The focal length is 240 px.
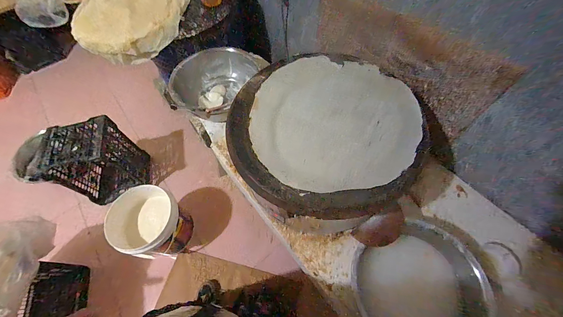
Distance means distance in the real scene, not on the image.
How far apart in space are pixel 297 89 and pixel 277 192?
31.1cm

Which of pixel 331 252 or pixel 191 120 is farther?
pixel 191 120

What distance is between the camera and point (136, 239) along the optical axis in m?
1.215

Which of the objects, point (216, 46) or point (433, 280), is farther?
point (216, 46)

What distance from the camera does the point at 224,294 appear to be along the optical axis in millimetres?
1153

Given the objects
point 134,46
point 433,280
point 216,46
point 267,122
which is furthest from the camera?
point 216,46

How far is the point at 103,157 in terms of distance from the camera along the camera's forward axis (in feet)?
4.620

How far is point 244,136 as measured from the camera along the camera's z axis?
2.119ft

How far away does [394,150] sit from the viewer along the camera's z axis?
606 millimetres

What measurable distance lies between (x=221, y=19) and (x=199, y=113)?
44.8 centimetres

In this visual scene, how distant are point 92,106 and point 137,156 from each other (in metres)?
0.861

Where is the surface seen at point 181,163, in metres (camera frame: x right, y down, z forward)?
(-0.692, 0.037, 1.650)

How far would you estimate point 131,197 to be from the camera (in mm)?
1211

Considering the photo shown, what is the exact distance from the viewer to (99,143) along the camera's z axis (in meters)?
1.362

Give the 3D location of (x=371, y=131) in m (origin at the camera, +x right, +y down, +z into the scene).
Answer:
(0.238, -0.071, 0.629)

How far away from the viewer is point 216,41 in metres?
1.121

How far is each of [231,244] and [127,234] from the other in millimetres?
523

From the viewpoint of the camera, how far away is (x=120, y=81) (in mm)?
1897

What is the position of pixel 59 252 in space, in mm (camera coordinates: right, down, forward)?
(-1250, 526, 1338)

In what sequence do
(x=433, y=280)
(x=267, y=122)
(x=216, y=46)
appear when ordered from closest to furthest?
(x=267, y=122)
(x=433, y=280)
(x=216, y=46)

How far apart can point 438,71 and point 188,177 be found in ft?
4.833

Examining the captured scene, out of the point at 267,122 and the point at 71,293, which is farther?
the point at 71,293

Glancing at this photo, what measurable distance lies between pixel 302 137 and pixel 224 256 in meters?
0.996
